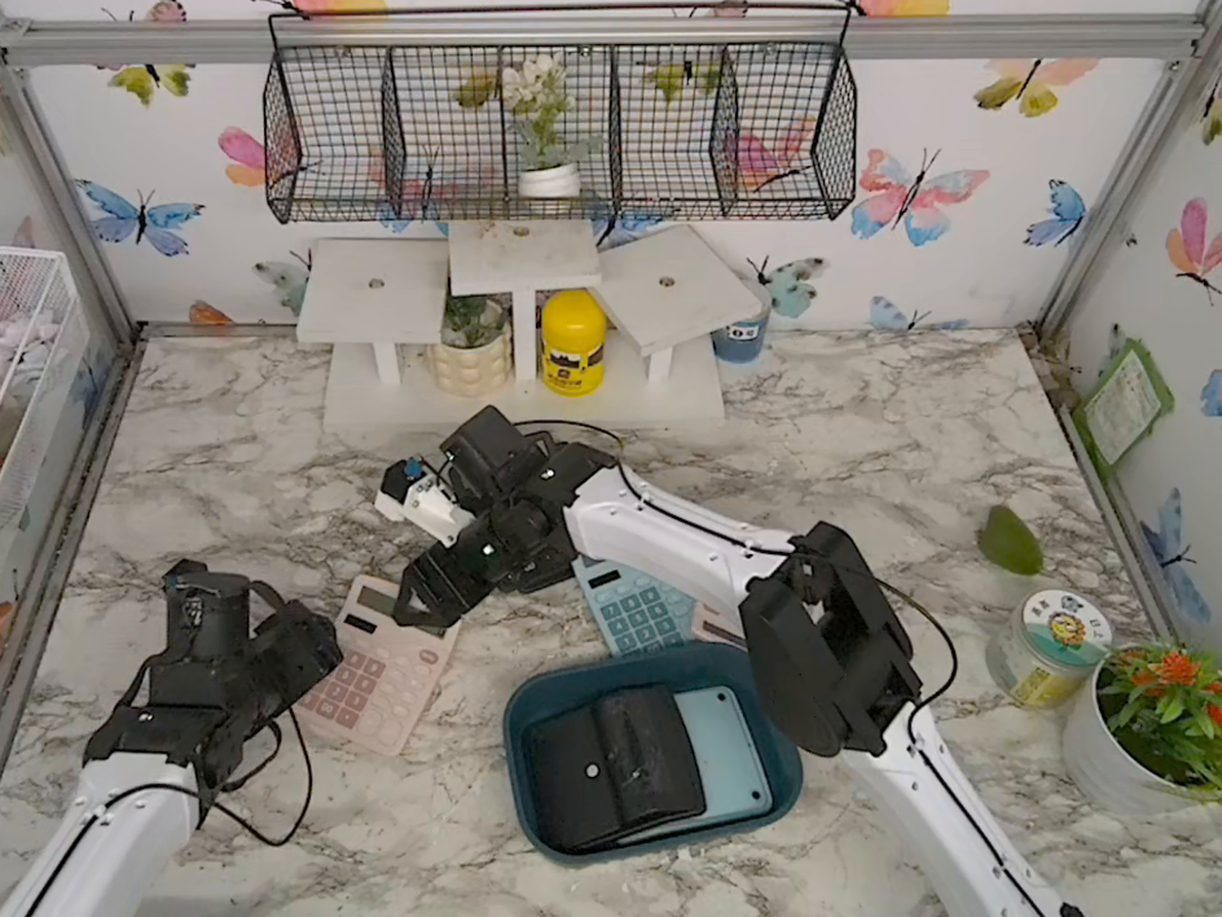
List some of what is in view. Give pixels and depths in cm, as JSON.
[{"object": "yellow plastic jar", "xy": [574, 325], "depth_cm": 107.2}, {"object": "cream bubble plant pot", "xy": [473, 355], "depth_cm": 110.0}, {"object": "blue can", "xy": [742, 342], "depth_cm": 116.8}]
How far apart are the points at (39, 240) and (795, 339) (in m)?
0.897
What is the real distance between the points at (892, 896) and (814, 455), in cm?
46.8
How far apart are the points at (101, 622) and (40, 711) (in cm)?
10.0
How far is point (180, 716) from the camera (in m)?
0.622
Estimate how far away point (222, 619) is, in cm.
67.9
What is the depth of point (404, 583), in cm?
87.9
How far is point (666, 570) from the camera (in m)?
0.688
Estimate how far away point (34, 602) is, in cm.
104.8
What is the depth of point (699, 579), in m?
0.652
